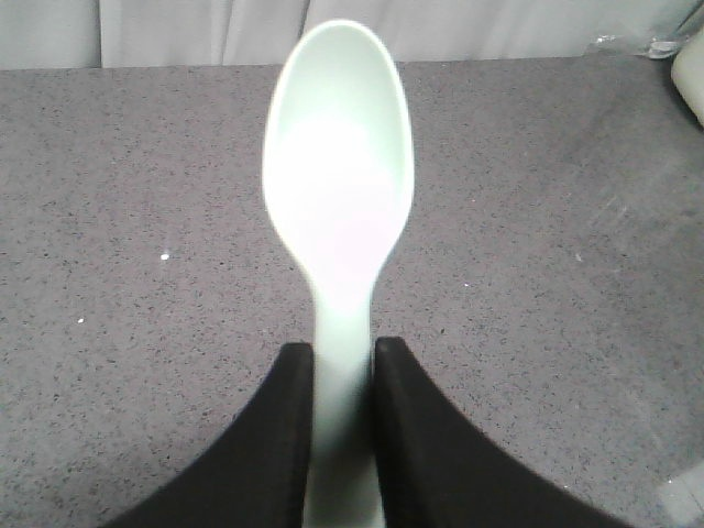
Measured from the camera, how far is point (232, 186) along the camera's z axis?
547mm

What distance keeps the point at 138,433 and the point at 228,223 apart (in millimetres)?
203

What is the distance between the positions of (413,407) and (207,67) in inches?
24.58

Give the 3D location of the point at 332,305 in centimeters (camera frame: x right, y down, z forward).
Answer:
(-0.1, 1.5, 12.3)

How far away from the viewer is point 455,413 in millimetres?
88

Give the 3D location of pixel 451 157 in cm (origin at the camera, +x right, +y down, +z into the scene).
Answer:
(13.5, -10.0, 65.9)

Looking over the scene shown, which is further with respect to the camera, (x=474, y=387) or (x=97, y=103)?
(x=97, y=103)

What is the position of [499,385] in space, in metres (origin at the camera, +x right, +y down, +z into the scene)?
(0.142, 0.129, 0.487)

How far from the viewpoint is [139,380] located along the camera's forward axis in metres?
0.41

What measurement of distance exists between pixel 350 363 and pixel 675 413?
0.53 metres

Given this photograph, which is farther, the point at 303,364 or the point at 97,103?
the point at 97,103

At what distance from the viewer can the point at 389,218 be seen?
0.15m

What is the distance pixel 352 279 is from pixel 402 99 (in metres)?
0.05

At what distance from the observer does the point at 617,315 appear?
0.57m

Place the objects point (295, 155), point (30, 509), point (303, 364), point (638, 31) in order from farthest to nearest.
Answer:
point (638, 31), point (30, 509), point (295, 155), point (303, 364)

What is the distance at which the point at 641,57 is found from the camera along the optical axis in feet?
3.08

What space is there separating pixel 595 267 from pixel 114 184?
1.656 feet

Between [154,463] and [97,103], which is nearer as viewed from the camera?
[154,463]

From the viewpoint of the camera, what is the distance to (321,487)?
0.374 ft

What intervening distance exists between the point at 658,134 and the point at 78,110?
2.548 ft

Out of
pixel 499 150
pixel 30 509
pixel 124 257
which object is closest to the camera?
pixel 30 509

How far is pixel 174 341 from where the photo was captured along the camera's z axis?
1.427ft

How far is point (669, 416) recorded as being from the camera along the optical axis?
0.51 meters
